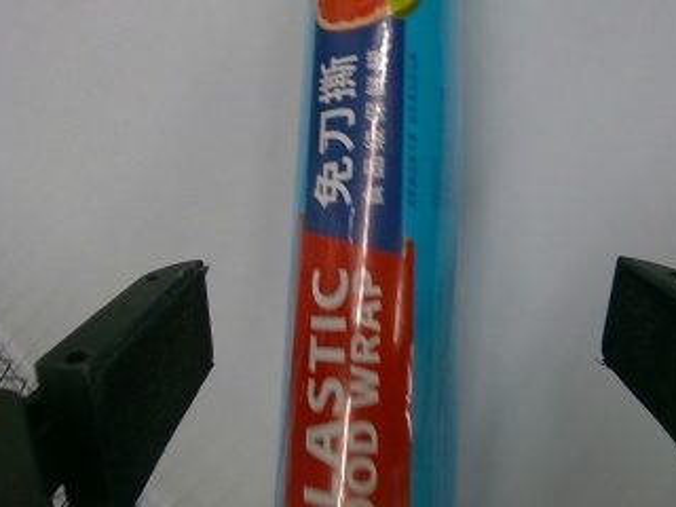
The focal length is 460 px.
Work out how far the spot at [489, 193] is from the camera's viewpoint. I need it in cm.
18.1 centimeters
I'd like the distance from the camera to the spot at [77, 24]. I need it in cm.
24.7 centimeters
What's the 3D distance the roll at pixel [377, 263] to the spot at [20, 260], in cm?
20.0 centimeters
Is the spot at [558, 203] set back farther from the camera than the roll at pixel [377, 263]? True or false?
True
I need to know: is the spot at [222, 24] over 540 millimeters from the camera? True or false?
False
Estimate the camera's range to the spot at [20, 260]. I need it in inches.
9.3 inches
